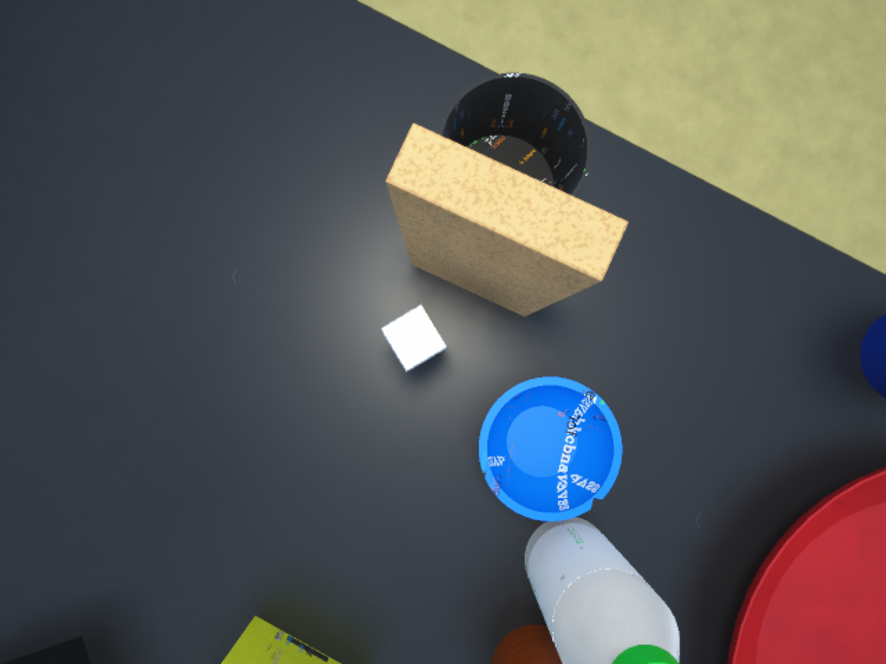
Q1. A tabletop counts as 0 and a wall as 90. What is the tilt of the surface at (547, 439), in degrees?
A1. 0

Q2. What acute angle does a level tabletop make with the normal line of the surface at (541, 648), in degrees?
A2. 5

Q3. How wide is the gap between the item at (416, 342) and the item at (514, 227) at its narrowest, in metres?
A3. 0.025

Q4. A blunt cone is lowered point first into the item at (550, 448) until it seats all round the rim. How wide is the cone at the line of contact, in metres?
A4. 0.071

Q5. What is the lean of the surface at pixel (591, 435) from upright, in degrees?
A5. 35

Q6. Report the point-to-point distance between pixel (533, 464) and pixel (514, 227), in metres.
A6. 0.202

